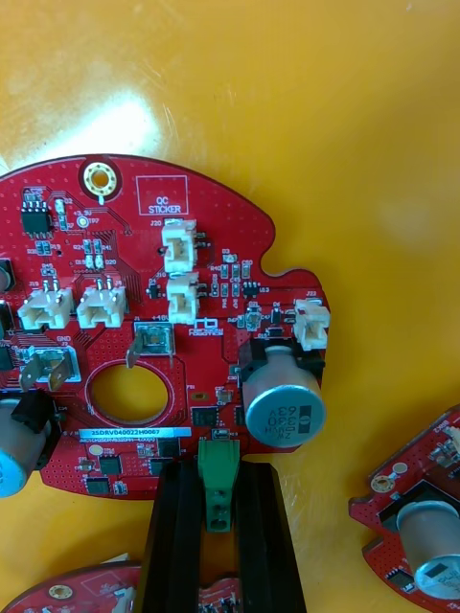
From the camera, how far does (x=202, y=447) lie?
0.094m

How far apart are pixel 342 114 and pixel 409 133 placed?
15mm

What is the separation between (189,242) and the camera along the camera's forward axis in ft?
0.245

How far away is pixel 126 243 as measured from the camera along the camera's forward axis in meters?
0.079

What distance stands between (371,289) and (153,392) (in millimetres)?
60

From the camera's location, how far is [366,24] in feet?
0.245

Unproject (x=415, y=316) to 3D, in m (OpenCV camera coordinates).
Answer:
(0.047, 0.005, 0.090)

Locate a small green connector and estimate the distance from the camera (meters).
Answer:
(218, 458), 0.091 meters

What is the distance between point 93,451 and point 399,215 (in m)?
0.095

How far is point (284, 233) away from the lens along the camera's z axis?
86 millimetres

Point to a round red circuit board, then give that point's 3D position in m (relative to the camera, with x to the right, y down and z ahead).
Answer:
(144,316), at (-0.017, 0.004, 0.085)

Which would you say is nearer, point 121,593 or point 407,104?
point 407,104

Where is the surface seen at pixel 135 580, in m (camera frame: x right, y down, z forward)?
(-0.022, 0.075, 0.098)

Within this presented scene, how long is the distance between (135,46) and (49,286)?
0.175 ft

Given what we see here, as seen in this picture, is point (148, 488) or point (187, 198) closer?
point (187, 198)

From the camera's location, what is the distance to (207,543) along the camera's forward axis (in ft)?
0.361

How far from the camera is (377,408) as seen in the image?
0.319ft

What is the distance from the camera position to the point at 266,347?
0.084 meters
